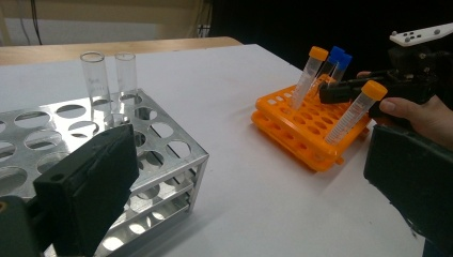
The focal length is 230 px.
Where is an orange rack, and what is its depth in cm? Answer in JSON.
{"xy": [298, 133], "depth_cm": 28.4}
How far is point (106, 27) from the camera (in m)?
1.503
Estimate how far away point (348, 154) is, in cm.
35.7
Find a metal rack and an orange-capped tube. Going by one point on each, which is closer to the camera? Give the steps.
Metal rack: at (160, 145), depth ≈ 16.8 cm
Orange-capped tube: at (355, 109), depth ≈ 24.7 cm
Depths: 16.8 < 24.7
Answer: metal rack
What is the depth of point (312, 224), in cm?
24.1
